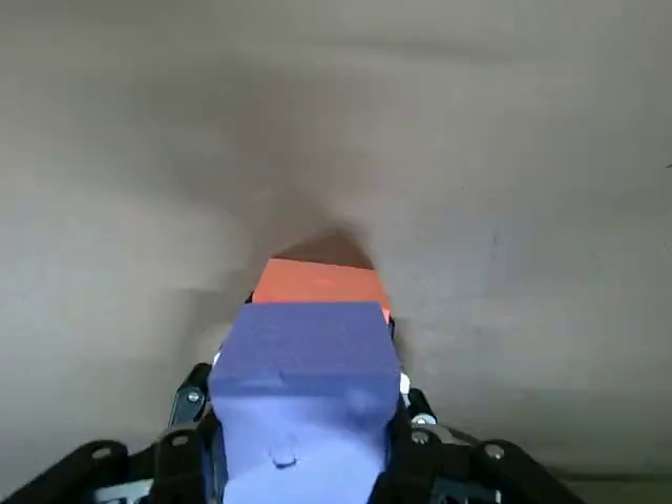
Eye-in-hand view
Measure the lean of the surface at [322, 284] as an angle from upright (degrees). approximately 7 degrees
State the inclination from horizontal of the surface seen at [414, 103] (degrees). approximately 0 degrees
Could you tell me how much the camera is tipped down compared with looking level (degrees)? approximately 75 degrees
